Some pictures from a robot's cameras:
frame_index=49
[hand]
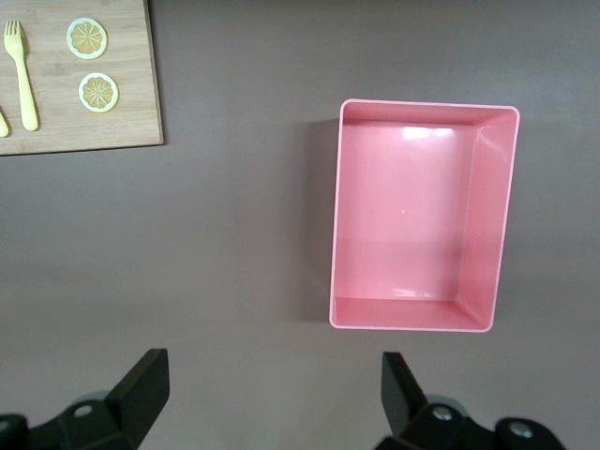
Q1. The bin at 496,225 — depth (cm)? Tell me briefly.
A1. That's 52.3 cm.

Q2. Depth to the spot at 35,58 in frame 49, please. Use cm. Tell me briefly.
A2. That's 54.8 cm.

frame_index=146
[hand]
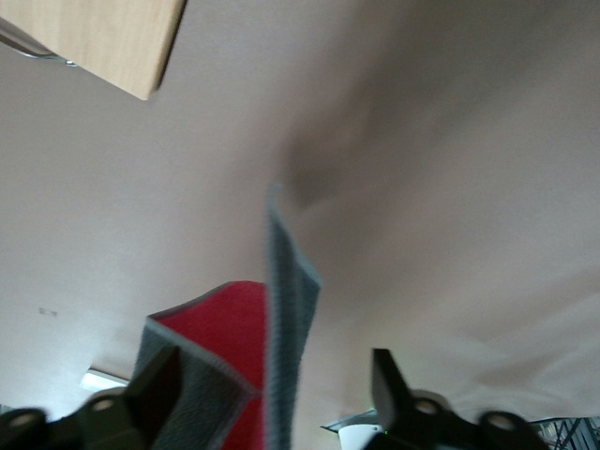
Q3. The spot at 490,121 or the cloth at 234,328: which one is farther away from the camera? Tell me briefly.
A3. The spot at 490,121 is farther.

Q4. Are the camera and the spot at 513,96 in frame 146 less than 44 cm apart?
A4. Yes.

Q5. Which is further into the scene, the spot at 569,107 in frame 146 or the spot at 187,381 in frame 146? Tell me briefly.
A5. The spot at 569,107 in frame 146, it's more distant.

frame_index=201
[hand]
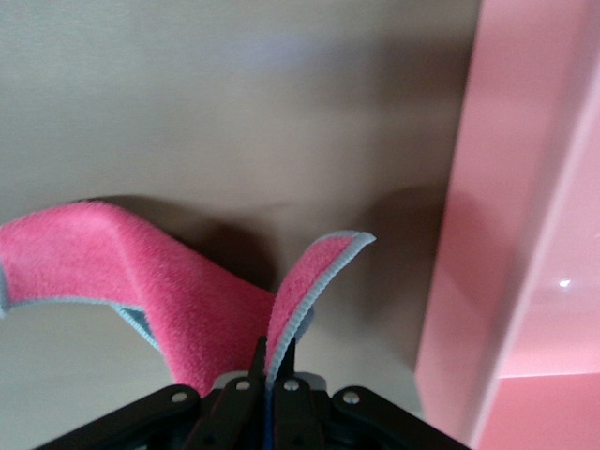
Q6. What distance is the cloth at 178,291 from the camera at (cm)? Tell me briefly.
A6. 19.7 cm.

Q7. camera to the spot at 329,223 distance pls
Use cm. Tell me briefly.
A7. Around 24.1 cm.

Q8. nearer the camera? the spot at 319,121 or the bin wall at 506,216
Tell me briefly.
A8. It's the bin wall at 506,216.

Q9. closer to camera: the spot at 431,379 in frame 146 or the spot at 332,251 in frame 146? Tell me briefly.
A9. The spot at 332,251 in frame 146 is in front.

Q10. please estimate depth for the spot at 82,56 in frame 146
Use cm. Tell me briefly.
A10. 28.2 cm or so.

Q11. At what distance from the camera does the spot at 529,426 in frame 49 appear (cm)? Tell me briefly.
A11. It's 9.5 cm away.

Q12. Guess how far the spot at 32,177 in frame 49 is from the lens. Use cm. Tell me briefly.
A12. Roughly 58.7 cm.

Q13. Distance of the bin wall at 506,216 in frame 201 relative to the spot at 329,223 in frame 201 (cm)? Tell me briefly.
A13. roughly 10.8 cm

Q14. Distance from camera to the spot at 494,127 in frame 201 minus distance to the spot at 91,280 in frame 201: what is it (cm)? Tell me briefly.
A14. Estimated -5.2 cm.

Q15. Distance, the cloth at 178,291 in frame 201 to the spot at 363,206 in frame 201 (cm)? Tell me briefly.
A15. I get 12.4 cm.

